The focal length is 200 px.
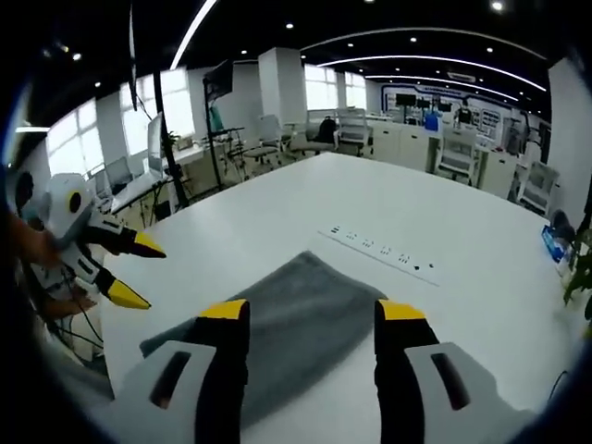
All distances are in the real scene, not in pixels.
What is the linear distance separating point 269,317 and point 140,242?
0.212 meters

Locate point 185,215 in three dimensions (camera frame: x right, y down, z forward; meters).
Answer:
(-0.405, -0.003, 0.569)

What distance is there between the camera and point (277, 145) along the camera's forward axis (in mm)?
3184

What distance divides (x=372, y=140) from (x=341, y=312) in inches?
107.80

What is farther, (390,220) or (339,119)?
(339,119)

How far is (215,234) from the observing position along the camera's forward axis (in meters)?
0.464

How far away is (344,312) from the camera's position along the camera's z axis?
25.3 centimetres

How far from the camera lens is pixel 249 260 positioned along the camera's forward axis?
0.380m

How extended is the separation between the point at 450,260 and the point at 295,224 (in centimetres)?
37.0

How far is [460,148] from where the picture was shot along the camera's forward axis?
66.27 inches

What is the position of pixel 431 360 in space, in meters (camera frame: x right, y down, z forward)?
(0.042, 0.049, 0.042)

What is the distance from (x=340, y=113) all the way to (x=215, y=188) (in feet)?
7.428

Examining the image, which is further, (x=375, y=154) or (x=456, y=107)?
(x=456, y=107)

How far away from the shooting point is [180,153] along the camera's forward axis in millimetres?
2067

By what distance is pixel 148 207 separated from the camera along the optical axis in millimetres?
2618

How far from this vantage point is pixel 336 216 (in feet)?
1.619

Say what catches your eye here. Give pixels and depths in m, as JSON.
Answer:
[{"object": "towel", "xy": [286, 319], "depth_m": 0.258}]

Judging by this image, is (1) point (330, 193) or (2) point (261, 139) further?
(2) point (261, 139)
